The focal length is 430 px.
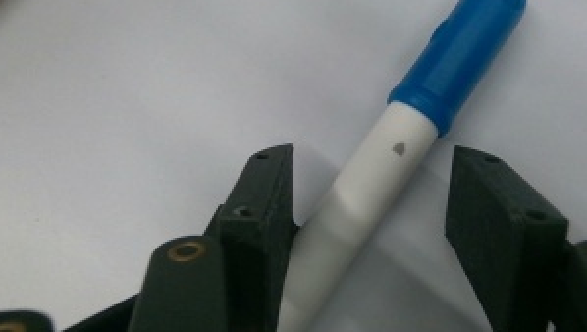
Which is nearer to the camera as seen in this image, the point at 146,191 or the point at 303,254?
the point at 303,254

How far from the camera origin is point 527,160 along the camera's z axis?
109 mm

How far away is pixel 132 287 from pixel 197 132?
0.147ft

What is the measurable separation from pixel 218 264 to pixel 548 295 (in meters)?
0.051

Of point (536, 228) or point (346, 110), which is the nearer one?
point (536, 228)

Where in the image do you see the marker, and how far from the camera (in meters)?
(405,148), 0.104 meters

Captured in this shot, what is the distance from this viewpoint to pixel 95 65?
133mm

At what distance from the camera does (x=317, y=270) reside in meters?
0.101

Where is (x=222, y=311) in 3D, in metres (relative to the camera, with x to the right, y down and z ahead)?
(-0.009, 0.018, 0.055)

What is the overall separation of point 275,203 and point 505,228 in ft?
0.127

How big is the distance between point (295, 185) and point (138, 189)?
0.044 metres

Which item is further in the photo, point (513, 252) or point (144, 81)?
point (144, 81)

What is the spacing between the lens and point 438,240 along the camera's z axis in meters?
0.109

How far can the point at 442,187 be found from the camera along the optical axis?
0.111 meters

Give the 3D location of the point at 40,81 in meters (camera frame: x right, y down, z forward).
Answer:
(-0.077, -0.026, 0.135)

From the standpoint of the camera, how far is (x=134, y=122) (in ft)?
0.418

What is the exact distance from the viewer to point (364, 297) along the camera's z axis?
109 millimetres

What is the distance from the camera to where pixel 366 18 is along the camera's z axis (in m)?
0.123
